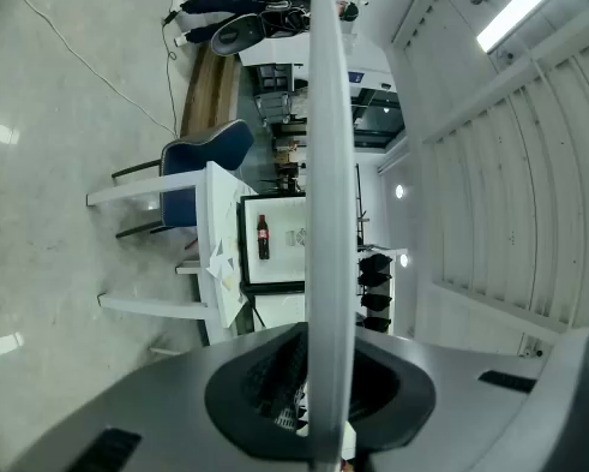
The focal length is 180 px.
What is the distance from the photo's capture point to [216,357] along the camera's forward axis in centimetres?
7.2

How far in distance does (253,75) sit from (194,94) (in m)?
2.312

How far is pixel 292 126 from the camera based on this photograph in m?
4.238

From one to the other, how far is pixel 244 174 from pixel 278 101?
1849 millimetres

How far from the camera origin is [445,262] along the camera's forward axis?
1842mm

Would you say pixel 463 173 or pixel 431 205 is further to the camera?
pixel 431 205

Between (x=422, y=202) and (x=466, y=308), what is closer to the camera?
(x=466, y=308)

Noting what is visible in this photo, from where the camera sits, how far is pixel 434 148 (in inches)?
72.67

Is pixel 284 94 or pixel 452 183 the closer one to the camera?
pixel 452 183

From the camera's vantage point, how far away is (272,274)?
0.885 meters

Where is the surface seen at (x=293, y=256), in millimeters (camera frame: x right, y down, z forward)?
(-8, 113, 996)

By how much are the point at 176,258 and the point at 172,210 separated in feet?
2.572

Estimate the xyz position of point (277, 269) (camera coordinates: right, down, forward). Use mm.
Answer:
(-91, 180, 960)

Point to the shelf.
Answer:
(325,113)

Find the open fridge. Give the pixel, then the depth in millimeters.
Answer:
(284, 249), 998 millimeters

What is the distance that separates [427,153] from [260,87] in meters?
3.149

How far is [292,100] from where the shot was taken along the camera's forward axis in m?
3.269

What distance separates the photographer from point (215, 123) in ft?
5.615

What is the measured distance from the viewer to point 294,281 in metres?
0.784
